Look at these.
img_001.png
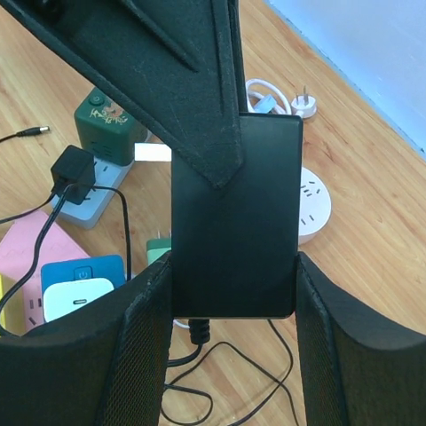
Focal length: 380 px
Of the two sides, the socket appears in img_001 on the left.
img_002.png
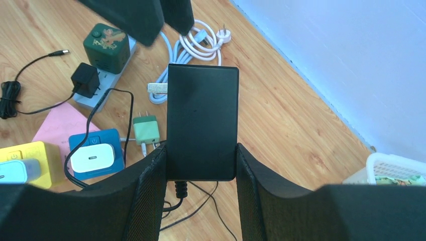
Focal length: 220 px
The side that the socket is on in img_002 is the left.
